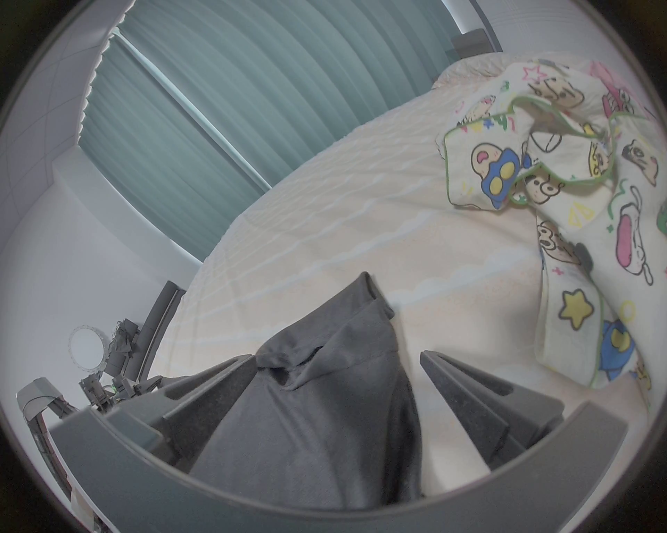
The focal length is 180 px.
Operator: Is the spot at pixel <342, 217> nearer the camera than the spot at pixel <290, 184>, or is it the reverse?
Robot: the spot at pixel <342, 217>
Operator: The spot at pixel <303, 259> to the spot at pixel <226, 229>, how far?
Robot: about 1904 mm
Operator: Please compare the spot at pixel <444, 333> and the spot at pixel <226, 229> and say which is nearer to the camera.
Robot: the spot at pixel <444, 333>
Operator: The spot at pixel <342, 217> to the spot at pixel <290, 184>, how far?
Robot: about 573 mm
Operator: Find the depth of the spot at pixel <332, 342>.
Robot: about 120 mm
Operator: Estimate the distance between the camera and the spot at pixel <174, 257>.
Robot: about 1840 mm
